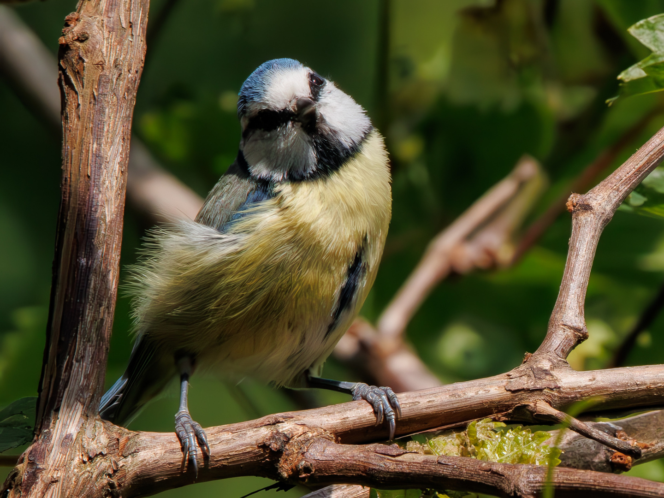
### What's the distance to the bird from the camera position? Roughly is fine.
8 inches

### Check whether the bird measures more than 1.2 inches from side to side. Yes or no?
Yes

